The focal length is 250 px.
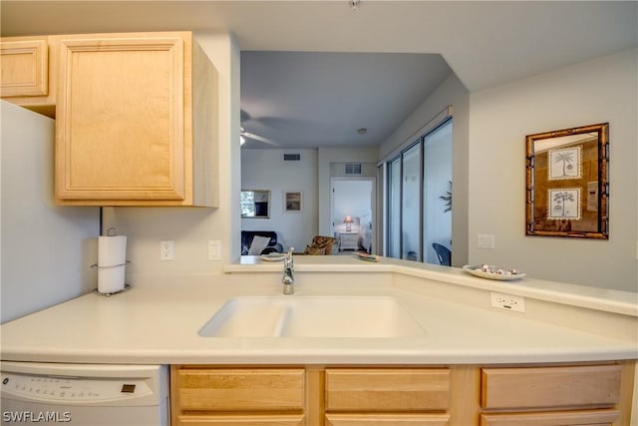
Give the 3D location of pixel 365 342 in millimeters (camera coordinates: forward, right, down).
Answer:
(854, 160, 446)

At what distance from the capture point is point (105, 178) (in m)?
1.15

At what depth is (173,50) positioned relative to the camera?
1.15 metres

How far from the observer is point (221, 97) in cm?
154

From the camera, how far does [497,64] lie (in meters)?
1.81

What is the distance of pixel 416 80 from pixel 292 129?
89.0 inches

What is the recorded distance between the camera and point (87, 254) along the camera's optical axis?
1353mm

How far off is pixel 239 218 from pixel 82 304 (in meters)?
0.89

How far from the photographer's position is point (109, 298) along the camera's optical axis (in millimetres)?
1299

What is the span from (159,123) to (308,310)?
118 centimetres

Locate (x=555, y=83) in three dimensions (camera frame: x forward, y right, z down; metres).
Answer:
(1.86, 1.77, -0.97)

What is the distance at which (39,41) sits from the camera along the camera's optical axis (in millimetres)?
1152

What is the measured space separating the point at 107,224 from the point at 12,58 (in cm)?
88

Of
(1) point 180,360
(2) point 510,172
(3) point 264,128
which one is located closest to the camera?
(1) point 180,360

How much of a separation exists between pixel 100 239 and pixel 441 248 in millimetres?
3090

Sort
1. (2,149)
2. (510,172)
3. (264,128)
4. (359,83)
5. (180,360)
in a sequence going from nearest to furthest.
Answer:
(180,360) → (2,149) → (510,172) → (359,83) → (264,128)

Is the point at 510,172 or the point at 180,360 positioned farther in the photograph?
the point at 510,172

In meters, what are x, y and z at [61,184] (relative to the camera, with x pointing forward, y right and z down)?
(1.13, -1.18, -0.13)

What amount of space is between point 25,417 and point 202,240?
0.90 meters

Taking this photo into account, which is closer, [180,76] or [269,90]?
[180,76]

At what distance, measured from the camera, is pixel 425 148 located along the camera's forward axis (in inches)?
130

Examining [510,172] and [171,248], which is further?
[510,172]

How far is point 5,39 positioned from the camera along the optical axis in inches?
45.9
